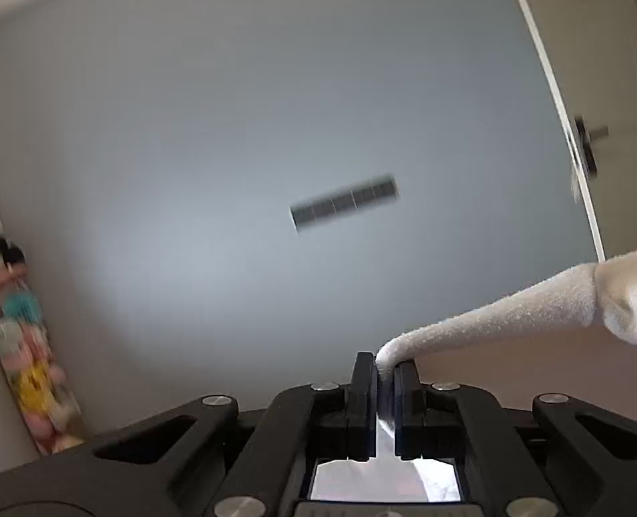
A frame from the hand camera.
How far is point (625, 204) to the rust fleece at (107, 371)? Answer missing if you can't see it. missing
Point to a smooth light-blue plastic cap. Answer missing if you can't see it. missing
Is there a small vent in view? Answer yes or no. Yes
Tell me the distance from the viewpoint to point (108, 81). Roughly 1.93 meters
